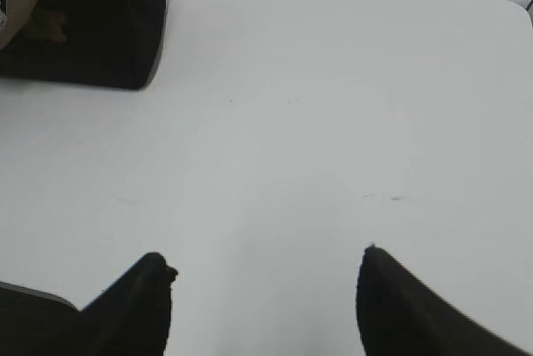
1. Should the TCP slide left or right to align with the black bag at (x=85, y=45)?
Left
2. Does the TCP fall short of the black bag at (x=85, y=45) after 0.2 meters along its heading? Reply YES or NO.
YES
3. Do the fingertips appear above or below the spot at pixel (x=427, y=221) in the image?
Below
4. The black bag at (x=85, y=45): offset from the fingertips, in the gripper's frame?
Left: 0.161 meters, up: 0.033 meters and forward: 0.329 meters
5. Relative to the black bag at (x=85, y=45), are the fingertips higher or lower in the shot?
Lower
